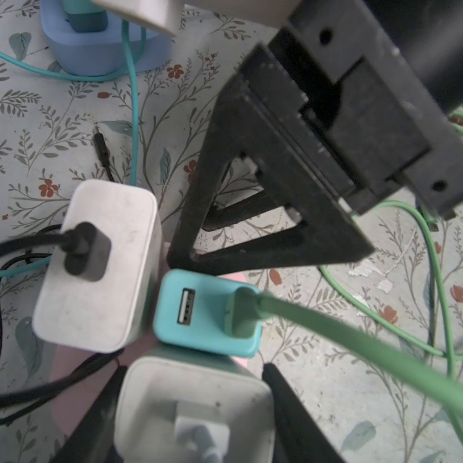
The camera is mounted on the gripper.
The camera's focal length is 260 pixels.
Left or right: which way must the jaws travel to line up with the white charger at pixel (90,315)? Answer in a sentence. From the hand's current position, the white charger at pixel (90,315) is to the left.
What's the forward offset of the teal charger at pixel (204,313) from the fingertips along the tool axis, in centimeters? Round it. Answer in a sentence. Along the gripper's pointing direction, the teal charger at pixel (204,313) lies ahead of the fingertips by 1 cm.
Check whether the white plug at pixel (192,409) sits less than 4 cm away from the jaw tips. yes
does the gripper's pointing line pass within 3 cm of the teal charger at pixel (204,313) yes
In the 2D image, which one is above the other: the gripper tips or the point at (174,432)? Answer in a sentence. The gripper tips appear above the point at (174,432) in the 2D image.
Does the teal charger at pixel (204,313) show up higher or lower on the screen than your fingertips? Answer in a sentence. In the image, the teal charger at pixel (204,313) appears higher than the fingertips.
